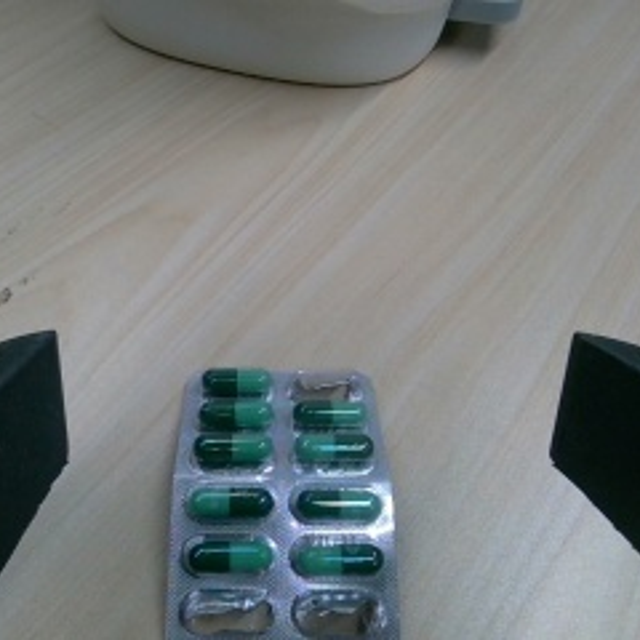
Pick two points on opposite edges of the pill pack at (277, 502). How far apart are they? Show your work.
Physical span: about 5.9 cm
Opposite edges: (173, 504), (394, 501)
Span in pixels = sqrt((394 - 173)^2 + (504 - 501)^2) = 221 px
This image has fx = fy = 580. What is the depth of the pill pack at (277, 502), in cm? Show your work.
Distance = focal length * physical span / span in pixels = 580 * 5.9 / 221 = 15.5 cm
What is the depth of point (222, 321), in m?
0.199
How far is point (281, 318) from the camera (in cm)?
19.9
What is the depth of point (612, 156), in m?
0.247
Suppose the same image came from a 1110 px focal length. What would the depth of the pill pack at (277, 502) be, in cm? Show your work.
Distance = focal length * physical span / span in pixels = 1110 * 5.9 / 221 = 29.6 cm
